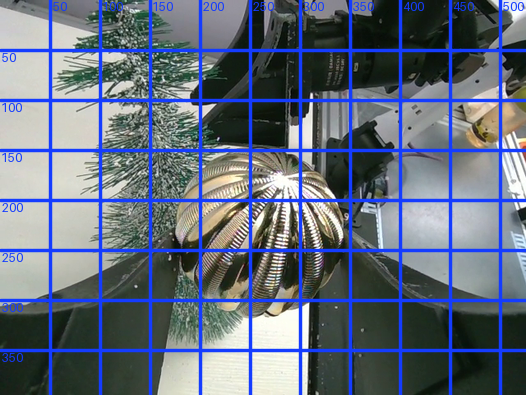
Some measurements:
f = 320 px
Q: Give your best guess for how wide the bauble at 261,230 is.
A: ~2.9 in
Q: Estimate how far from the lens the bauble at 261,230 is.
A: ~4.9 in
